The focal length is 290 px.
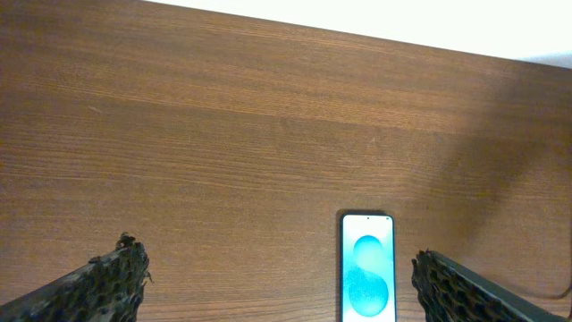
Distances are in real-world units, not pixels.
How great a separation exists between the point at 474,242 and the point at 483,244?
0.058 ft

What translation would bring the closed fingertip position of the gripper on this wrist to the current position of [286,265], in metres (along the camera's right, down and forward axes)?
(0.001, 0.101, 0.282)

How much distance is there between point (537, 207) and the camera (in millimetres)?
467

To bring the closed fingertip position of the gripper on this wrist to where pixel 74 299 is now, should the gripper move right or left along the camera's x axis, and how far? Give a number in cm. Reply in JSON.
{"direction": "left", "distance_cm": 4.8}

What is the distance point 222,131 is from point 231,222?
0.122 meters

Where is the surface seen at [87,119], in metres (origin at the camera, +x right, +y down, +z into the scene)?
(-0.253, -0.053, 0.365)

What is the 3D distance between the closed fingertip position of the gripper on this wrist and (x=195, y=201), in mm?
300

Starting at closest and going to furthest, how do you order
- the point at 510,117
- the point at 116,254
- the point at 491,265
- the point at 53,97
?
the point at 116,254 → the point at 53,97 → the point at 491,265 → the point at 510,117

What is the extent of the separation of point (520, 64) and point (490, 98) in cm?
10.4

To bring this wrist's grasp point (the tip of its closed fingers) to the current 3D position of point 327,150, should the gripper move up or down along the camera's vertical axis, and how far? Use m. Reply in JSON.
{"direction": "up", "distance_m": 0.049}

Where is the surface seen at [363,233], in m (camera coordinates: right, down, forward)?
(0.105, 0.099, 0.395)

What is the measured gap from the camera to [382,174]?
1.399 ft

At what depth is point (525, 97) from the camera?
50.6 centimetres

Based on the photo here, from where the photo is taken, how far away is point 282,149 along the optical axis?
40.5 centimetres

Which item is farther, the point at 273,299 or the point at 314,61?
the point at 314,61

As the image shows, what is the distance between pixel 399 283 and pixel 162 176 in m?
0.352

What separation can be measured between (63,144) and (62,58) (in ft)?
0.378

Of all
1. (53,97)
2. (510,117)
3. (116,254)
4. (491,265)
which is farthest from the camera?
(510,117)

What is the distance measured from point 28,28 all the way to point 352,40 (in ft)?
1.469

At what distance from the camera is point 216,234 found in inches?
14.50

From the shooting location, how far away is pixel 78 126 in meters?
0.361

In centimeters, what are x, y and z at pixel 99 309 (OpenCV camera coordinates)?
(-5.0, 4.0, 7.7)

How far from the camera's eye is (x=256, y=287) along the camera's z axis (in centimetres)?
36.6

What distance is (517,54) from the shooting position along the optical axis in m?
0.503

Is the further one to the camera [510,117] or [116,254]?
[510,117]

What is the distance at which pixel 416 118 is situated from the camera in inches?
17.92
